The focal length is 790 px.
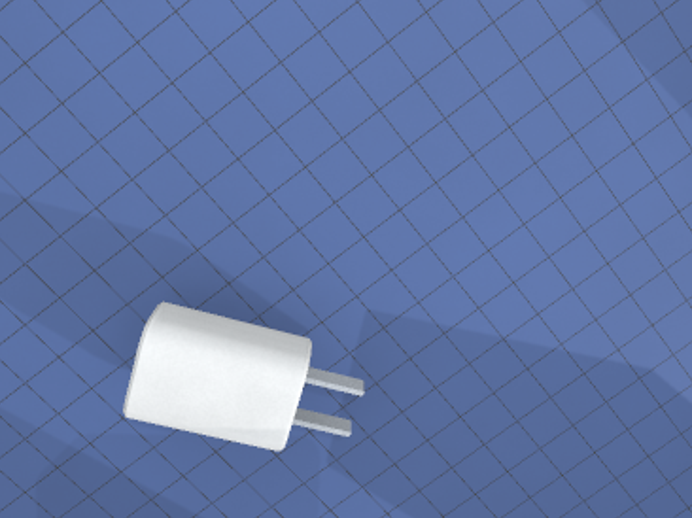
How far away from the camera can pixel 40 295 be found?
220 millimetres

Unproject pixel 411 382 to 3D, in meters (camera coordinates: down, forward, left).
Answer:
(0.036, 0.227, -0.019)

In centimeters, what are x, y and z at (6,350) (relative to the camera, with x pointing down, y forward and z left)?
(2.4, 22.5, 9.0)

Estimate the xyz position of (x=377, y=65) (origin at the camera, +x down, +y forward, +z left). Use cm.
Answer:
(-4.9, 19.9, -0.8)

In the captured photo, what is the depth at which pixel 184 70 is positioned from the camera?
200 millimetres

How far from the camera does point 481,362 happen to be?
22.5 cm

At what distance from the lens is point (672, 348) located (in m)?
0.22

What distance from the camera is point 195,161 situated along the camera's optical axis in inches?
8.17

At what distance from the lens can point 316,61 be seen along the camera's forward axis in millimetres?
199

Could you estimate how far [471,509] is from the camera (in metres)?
0.24

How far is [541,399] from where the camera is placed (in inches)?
8.99

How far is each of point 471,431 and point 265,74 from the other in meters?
0.12

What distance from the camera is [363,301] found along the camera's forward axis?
8.63 inches
